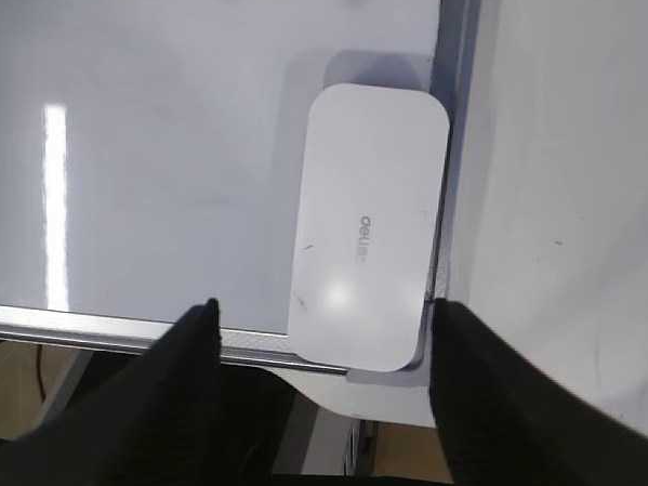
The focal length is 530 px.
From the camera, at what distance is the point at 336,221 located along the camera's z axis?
0.770 ft

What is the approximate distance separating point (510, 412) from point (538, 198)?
212 mm

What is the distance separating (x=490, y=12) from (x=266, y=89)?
11.2cm

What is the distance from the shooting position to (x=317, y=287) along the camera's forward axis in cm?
24.4

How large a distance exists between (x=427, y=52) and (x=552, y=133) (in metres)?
0.074

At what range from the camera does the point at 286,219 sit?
0.271m

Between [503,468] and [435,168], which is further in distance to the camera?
[435,168]

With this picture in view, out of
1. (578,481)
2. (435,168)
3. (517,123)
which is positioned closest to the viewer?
(578,481)

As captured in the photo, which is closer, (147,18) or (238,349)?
(147,18)

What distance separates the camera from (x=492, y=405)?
0.085 m

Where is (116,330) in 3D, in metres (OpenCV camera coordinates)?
(-0.113, 0.047, 0.292)

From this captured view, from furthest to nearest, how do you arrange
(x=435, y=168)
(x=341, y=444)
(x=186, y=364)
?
(x=341, y=444), (x=435, y=168), (x=186, y=364)

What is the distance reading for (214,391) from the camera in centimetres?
11.5

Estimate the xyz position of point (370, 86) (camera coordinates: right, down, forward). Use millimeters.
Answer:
(22, -75, 252)

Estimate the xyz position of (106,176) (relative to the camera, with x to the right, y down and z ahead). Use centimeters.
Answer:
(-11.2, -3.4, 27.5)

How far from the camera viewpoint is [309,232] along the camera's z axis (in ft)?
0.778

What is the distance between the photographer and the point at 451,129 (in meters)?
0.249

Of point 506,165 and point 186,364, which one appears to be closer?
point 186,364

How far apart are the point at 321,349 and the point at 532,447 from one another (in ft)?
0.622

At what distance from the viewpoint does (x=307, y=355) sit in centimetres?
25.8

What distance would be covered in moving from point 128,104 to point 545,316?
0.241 meters

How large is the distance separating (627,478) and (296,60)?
0.228 m

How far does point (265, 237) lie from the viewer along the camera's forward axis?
0.900 feet
